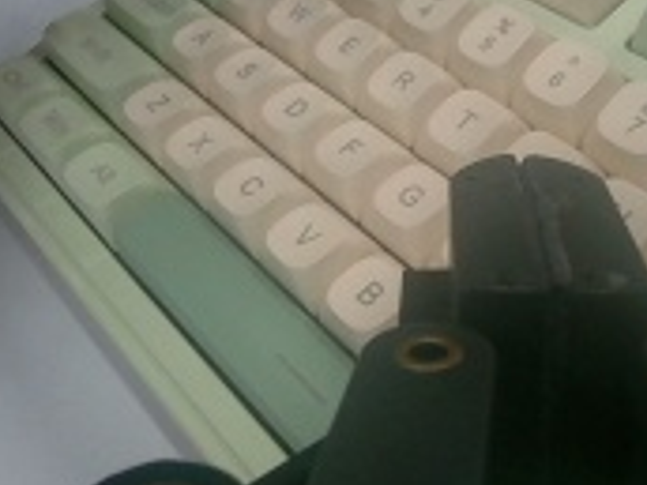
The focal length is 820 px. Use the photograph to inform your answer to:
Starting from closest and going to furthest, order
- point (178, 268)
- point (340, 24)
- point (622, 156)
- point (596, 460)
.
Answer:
point (596, 460), point (622, 156), point (178, 268), point (340, 24)

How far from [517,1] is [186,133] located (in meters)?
0.077

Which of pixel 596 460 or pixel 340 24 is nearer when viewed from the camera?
pixel 596 460

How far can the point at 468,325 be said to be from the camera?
79 mm

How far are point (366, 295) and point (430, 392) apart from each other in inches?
2.97

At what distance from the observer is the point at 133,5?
21.4cm

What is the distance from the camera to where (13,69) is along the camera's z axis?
8.51 inches

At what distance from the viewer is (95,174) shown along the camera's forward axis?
0.184 m

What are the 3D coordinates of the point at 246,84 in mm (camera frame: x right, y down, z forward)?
(-16, -35, 184)

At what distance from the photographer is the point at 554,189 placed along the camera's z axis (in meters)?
0.097

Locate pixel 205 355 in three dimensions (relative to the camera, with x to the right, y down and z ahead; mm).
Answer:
(-21, 21, 157)

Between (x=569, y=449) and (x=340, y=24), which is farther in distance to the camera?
(x=340, y=24)

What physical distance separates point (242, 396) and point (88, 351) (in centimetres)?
5.8

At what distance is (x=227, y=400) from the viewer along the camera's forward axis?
149mm

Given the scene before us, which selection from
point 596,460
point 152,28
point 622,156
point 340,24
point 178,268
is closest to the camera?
point 596,460

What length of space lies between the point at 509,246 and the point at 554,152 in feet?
0.220

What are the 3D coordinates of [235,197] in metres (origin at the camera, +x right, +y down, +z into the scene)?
(-0.016, -0.009, 0.166)

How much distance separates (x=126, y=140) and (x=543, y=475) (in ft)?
0.458

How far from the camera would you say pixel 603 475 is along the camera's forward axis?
7.8 cm

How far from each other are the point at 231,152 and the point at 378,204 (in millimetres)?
37

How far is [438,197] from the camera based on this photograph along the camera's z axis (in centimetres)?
15.0

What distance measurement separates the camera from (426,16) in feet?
0.573

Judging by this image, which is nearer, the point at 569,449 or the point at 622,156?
the point at 569,449
